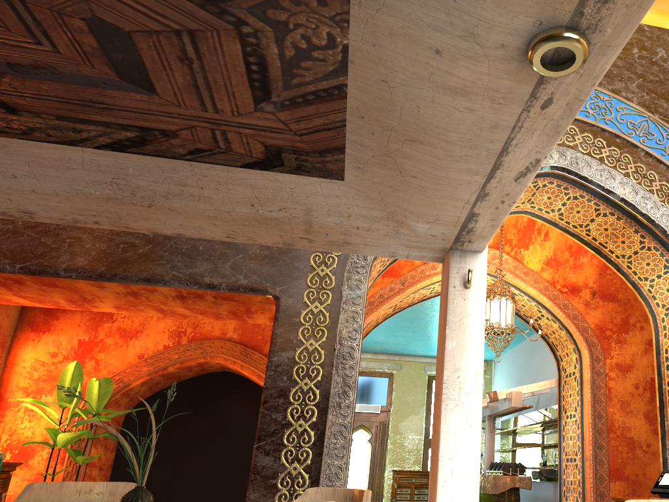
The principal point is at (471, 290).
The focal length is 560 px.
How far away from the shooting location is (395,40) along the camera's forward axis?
5.57 feet

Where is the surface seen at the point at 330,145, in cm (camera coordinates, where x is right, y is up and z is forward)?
(-59, 61, 232)

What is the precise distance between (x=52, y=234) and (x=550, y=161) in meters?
4.60

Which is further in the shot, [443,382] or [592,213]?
[592,213]

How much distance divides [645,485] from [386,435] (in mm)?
8645

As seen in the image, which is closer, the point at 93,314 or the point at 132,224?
the point at 132,224

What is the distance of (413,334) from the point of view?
1361 centimetres

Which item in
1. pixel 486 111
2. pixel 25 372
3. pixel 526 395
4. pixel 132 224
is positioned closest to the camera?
pixel 486 111

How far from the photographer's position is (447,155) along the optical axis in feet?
7.20

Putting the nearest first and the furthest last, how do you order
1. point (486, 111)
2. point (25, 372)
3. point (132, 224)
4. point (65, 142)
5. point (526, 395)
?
point (486, 111), point (65, 142), point (132, 224), point (25, 372), point (526, 395)

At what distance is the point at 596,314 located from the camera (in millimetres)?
9164

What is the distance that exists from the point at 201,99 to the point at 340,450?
3257 mm

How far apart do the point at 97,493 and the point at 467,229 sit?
2.60 m

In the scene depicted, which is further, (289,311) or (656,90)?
(656,90)

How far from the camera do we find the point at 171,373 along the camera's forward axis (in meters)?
7.66

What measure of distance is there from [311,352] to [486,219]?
2.72 m

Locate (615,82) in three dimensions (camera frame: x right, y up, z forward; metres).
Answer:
(1.69, 2.45, 6.53)

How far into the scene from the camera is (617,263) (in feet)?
22.8

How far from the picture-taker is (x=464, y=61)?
170 centimetres

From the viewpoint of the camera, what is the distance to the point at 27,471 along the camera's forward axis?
22.4 feet

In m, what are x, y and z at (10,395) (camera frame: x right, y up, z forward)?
(-5.77, -1.32, 7.03)

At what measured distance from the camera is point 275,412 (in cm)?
466

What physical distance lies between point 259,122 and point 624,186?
459 cm
